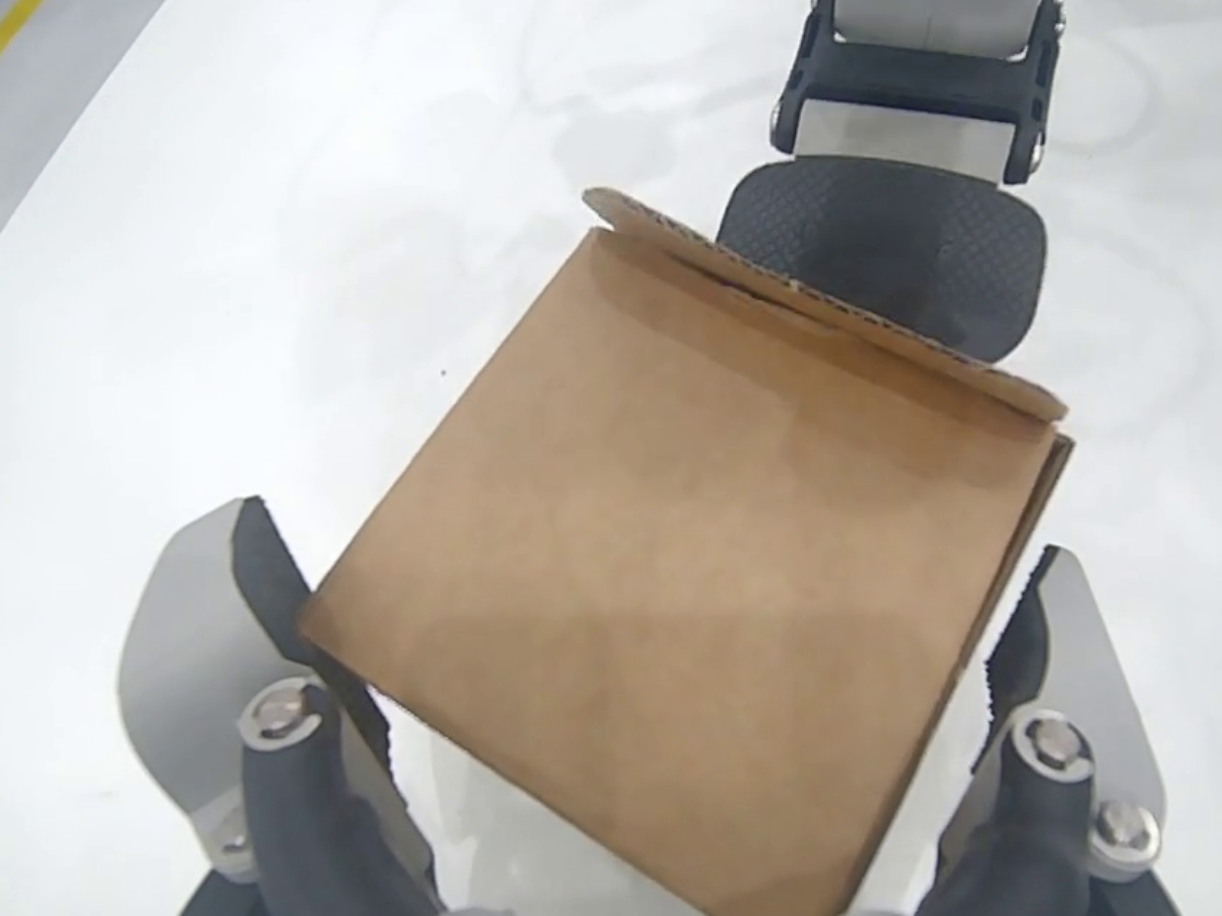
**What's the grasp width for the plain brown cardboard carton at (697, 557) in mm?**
83 mm.

